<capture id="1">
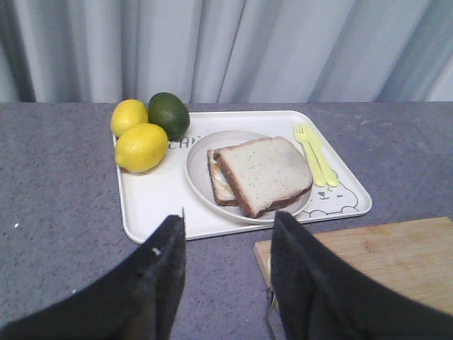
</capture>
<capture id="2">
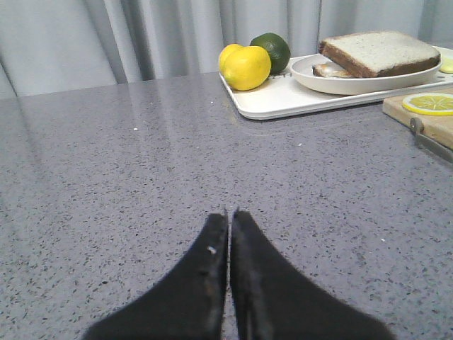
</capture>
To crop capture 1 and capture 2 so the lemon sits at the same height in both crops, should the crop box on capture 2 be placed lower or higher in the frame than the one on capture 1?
Higher
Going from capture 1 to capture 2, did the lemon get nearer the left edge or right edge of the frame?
Right edge
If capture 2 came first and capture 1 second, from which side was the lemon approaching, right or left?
Right
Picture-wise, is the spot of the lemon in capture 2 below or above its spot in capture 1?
Above
